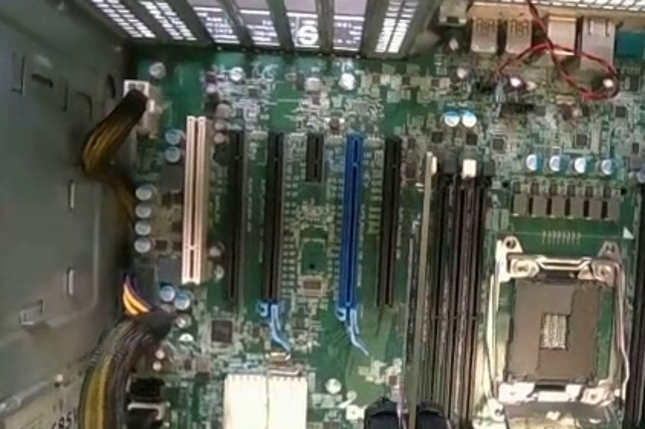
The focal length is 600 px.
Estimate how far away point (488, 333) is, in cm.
33.1
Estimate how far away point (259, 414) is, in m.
0.320
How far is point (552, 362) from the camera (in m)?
0.333
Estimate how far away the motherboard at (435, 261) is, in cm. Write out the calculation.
Physical span ≈ 27.2 cm
Endpoints: (133, 246), (635, 271)
Span in pixels = √((635 - 133)² + (271 - 246)²) = 503 px
Distance from the camera = focal length × physical span / span in pixels = 600 × 27.2 / 503 = 32.4 cm
